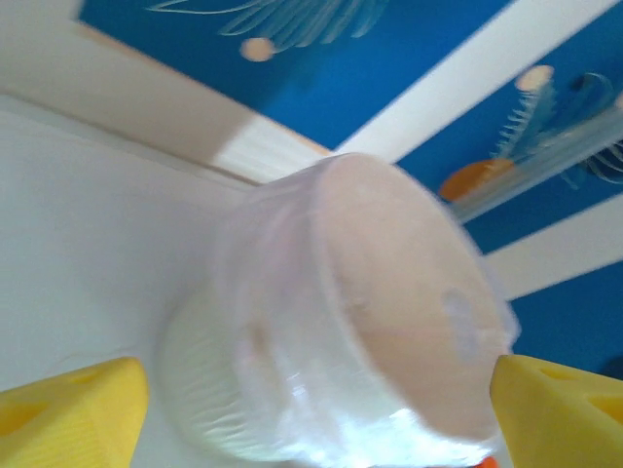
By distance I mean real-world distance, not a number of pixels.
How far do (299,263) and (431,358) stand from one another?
247mm

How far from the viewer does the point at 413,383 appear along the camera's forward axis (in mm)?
396

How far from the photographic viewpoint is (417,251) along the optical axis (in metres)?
0.447

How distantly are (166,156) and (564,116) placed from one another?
2.339 ft

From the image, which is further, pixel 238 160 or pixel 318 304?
pixel 238 160

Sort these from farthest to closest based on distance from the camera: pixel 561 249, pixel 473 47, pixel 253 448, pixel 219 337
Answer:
pixel 561 249
pixel 473 47
pixel 253 448
pixel 219 337

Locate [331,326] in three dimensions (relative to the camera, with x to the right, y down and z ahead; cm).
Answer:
(1.1, 5.3, 21.8)

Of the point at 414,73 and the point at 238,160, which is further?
the point at 238,160

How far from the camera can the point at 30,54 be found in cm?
44.9

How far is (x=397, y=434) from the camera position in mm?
228

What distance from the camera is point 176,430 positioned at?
41.0 centimetres

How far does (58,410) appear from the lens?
0.066 m

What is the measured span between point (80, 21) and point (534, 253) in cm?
85.0

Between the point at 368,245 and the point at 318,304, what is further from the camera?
the point at 368,245

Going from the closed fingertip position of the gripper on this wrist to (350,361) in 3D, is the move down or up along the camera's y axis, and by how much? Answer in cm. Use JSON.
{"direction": "down", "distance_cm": 3.7}

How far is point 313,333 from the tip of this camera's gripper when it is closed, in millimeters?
129

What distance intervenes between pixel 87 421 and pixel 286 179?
8.49 inches

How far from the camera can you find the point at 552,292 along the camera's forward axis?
744 millimetres

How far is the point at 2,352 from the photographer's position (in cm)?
34.3

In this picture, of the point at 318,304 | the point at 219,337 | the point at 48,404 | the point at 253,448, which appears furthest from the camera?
the point at 253,448

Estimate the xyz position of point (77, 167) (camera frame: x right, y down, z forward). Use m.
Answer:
(-0.293, -0.083, 0.474)

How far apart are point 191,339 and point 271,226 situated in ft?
0.559

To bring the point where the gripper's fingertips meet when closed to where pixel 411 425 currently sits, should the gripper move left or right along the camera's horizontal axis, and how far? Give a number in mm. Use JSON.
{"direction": "right", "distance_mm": 56}

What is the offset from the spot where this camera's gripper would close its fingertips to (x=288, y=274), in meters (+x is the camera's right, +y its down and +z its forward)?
(-0.016, -0.010, 0.142)

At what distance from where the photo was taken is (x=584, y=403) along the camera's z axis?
0.066 m

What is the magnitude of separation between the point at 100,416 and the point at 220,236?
0.684 ft

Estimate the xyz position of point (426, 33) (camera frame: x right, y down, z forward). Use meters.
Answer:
(0.156, -0.270, 0.515)
